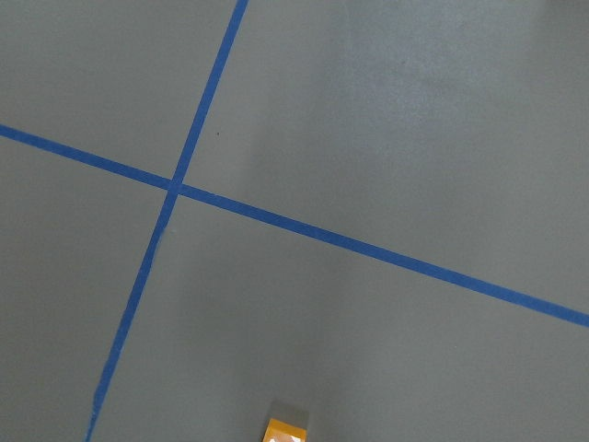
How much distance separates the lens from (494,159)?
1.179 feet

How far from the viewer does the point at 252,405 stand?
1.161 feet

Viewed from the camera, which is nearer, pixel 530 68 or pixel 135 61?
pixel 530 68

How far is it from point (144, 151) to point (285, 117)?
130mm

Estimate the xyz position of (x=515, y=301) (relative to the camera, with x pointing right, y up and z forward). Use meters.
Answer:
(0.180, -0.067, 0.348)

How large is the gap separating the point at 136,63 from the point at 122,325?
23.5cm

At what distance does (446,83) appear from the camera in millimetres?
368

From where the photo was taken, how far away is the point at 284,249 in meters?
0.36

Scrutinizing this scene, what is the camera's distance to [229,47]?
0.38m

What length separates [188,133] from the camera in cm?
38.0

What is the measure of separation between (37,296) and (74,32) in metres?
0.24

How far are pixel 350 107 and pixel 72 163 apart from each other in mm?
254

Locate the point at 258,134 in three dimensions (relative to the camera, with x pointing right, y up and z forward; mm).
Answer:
(-33, 75, 375)

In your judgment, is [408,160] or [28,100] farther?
[28,100]

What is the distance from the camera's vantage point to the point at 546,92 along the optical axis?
1.187 ft

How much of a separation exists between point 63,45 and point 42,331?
0.856 ft

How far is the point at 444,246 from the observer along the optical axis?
14.00 inches

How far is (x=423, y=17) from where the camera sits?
37.5cm

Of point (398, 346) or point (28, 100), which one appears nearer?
point (398, 346)

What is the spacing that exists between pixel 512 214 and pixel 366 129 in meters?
0.14

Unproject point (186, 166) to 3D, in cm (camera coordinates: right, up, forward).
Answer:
(-9.7, 4.7, 37.7)
